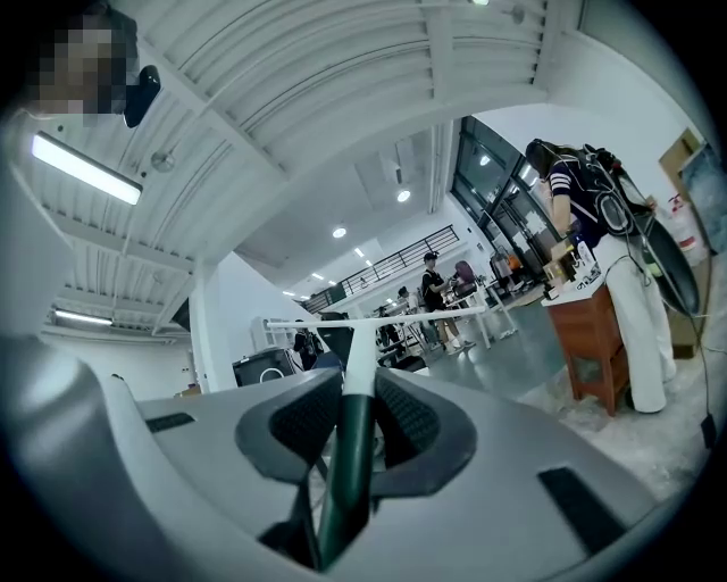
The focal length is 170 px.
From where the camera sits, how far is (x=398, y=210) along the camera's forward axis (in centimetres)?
637.5

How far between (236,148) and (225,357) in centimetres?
206.6

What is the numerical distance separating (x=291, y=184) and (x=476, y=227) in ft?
19.573

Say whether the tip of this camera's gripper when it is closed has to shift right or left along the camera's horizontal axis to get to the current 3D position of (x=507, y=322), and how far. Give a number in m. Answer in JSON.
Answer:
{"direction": "right", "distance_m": 2.509}

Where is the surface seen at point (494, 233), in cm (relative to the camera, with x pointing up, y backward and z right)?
(168.8, -449.5, 423.1)

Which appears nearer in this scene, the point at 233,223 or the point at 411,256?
the point at 233,223

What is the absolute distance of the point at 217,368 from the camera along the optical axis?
1374 mm

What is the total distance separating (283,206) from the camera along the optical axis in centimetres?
166.9

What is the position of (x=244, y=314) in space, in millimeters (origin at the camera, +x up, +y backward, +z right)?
(-548, -3017, -2320)

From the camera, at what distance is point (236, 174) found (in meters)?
1.284

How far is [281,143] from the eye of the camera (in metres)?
1.256

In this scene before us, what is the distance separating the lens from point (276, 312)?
395.8 cm

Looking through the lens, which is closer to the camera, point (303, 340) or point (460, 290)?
point (460, 290)

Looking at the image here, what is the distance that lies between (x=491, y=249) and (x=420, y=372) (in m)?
5.914

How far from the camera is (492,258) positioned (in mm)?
4557

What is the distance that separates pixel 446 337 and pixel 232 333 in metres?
3.639

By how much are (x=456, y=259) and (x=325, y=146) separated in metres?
5.865

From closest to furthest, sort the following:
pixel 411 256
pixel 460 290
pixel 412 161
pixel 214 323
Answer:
pixel 214 323 → pixel 460 290 → pixel 412 161 → pixel 411 256

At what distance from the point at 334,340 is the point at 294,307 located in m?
3.857

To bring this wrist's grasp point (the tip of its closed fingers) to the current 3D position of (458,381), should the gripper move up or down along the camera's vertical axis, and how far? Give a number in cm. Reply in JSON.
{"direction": "down", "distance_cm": 91.9}

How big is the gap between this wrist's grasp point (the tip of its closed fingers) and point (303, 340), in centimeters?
288.2

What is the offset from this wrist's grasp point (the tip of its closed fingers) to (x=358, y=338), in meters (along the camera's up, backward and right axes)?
(0.014, -0.021, 0.005)

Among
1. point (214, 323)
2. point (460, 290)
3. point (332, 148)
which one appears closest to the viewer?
point (332, 148)

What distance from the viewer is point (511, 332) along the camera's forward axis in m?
1.824

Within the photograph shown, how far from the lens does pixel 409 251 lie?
6224 millimetres

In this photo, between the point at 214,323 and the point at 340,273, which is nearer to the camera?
the point at 214,323

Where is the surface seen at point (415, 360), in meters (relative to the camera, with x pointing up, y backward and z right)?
(-0.606, -1.302, 0.442)
